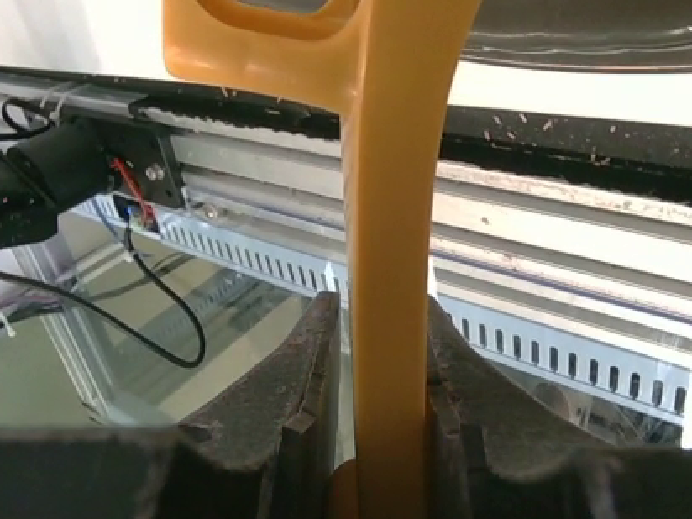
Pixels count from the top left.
Prompt: Say which is nearer to the lens: the point at (x=9, y=125) or the point at (x=603, y=183). Use a full sentence.
Response: Of the point at (x=9, y=125) and the point at (x=603, y=183), nearest the camera position is the point at (x=603, y=183).

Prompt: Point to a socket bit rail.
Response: No socket bit rail in view, so I can't say.

Prompt: So how far away from us is the point at (x=123, y=241) in this picture? Use a full sentence.
Response: From the lens, the point at (x=123, y=241) is about 62.6 cm away.

Prompt: Find an aluminium rail. Give the pixel, then the depth in centimetres.
Response: (x=649, y=262), 29.7 cm

Prompt: Where in the image do you see a handle, and how far from the camera (in centimetres)?
Response: (x=397, y=145), 7.0 cm

